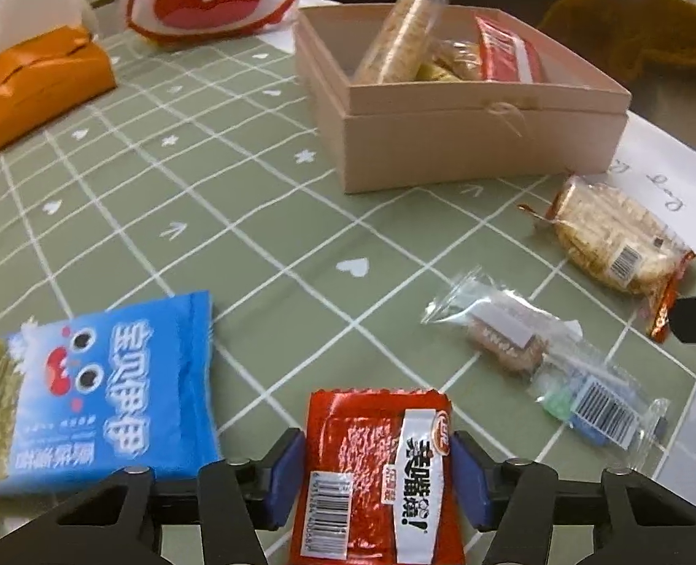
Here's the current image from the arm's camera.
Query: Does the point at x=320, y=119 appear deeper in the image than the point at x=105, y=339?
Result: Yes
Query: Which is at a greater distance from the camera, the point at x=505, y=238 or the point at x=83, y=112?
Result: point at x=83, y=112
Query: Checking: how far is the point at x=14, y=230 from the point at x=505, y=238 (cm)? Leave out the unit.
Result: 31.8
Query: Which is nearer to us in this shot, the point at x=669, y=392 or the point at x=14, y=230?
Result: point at x=669, y=392
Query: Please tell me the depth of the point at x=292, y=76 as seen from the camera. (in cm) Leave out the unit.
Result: 38.9
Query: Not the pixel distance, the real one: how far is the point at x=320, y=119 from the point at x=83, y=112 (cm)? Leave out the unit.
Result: 25.3
